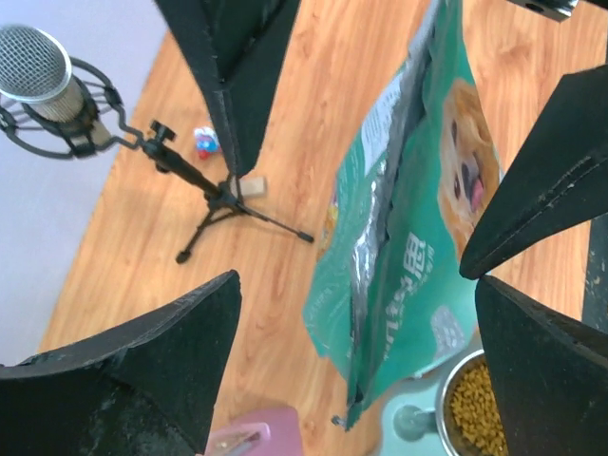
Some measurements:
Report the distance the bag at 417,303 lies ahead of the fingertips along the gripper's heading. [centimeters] 2.7 centimeters ahead.
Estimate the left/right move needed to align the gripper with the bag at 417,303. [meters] Approximately 0.031 meters right.
